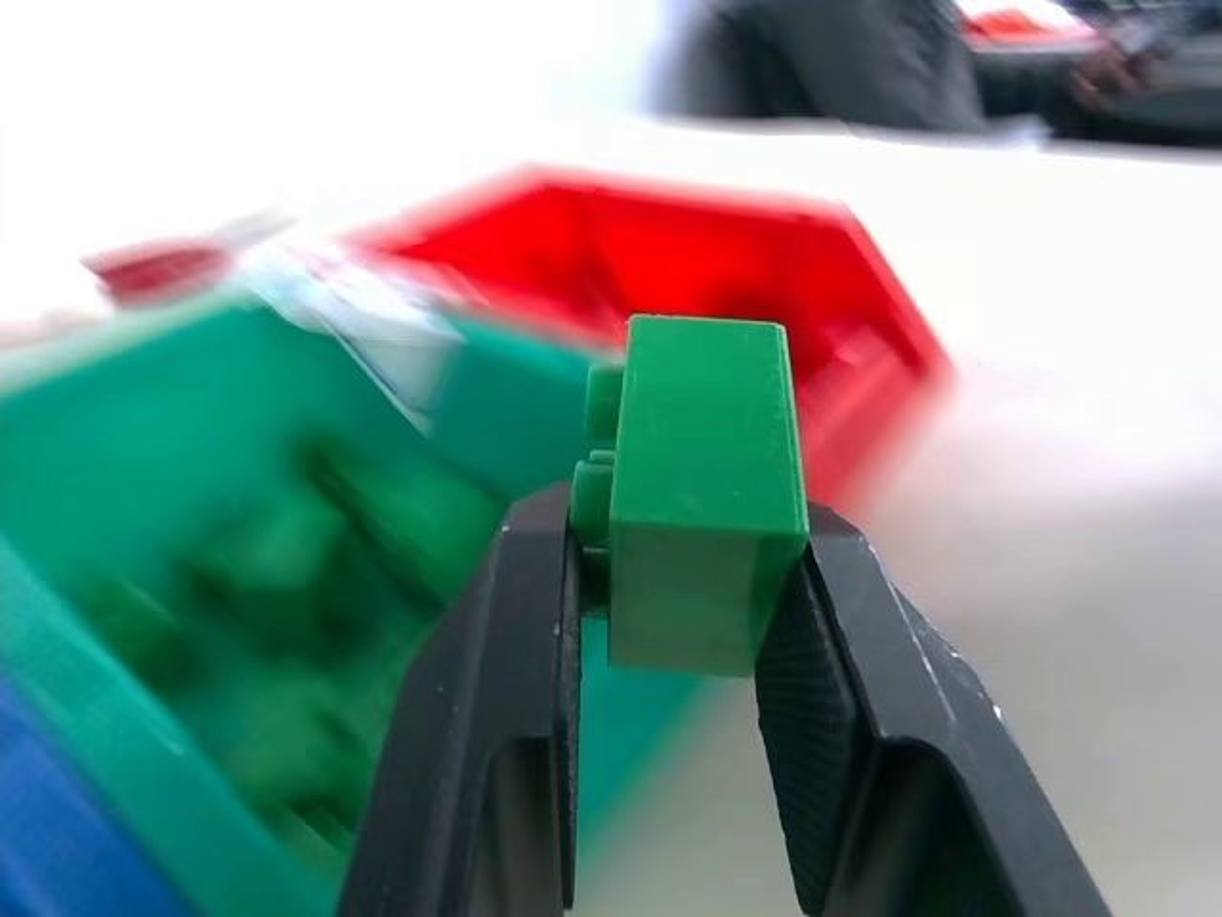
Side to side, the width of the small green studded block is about 2.5 cm.
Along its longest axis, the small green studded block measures 4.3 cm.
